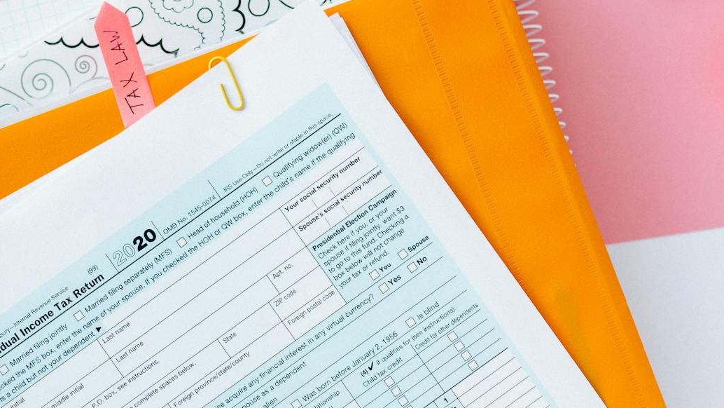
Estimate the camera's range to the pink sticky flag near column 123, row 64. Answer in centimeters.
35.3 centimeters

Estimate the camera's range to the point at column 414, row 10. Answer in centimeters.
35.4 centimeters

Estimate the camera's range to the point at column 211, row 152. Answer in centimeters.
34.3 centimeters

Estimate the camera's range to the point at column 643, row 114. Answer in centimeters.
41.1 centimeters

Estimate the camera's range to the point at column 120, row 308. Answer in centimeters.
34.1 centimeters

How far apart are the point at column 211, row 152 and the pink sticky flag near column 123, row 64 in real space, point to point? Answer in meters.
0.042 meters

